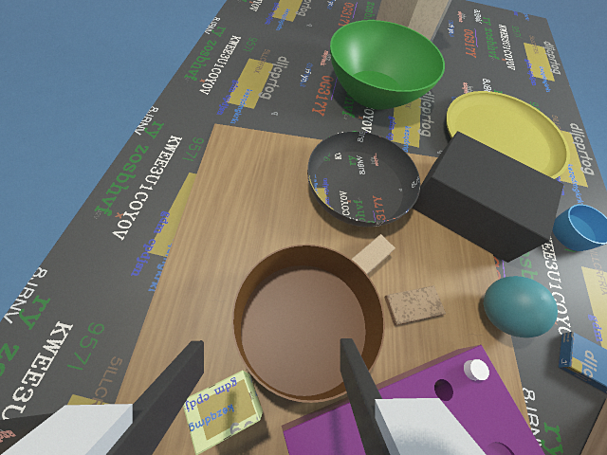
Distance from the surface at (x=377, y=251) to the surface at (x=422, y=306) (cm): 6.9 centimetres
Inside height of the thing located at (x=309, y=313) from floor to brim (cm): 4.6 centimetres
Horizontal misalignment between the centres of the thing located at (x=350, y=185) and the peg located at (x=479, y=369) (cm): 21.4 centimetres
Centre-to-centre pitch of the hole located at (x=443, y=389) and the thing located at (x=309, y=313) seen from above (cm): 12.0 centimetres
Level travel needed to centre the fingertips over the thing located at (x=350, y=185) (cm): 22.3 centimetres
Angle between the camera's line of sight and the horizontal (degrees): 61°
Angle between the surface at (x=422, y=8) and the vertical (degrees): 0°
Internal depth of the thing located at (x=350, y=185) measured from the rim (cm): 2.5 centimetres
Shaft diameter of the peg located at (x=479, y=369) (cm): 1.5 centimetres
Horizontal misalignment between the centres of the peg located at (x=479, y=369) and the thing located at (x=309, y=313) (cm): 14.1 centimetres
